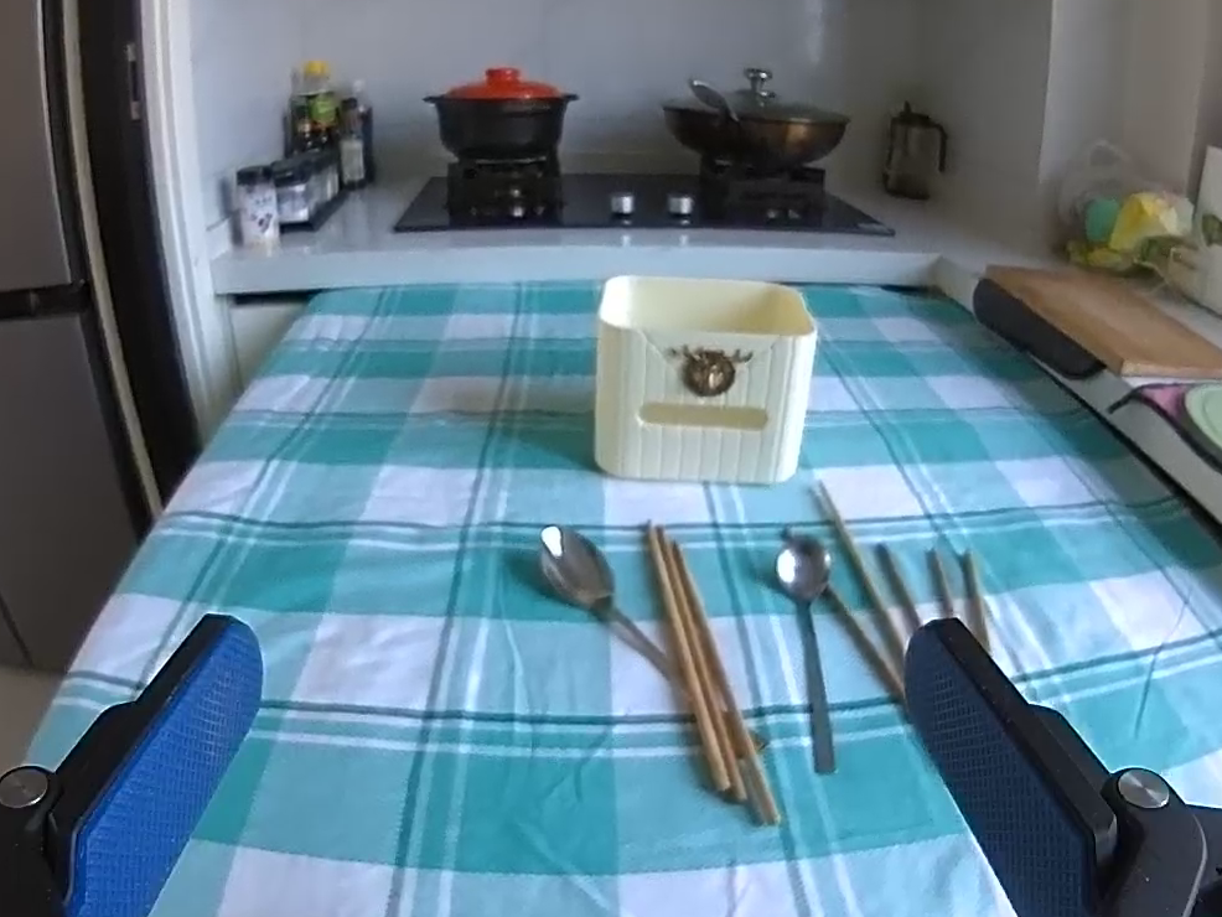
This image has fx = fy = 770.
[request] Determine the physical width of the cream utensil holder seen at [707, 364]. Answer in centimeters.
[reply] 15.9
